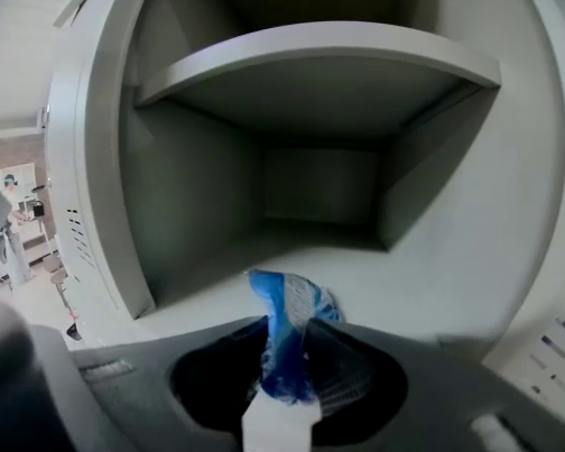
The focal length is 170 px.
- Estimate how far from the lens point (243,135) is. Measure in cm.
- 34.1 cm
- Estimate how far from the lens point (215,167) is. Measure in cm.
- 26.5 cm
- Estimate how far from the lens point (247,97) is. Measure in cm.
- 17.5 cm
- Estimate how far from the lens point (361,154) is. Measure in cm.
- 39.8 cm
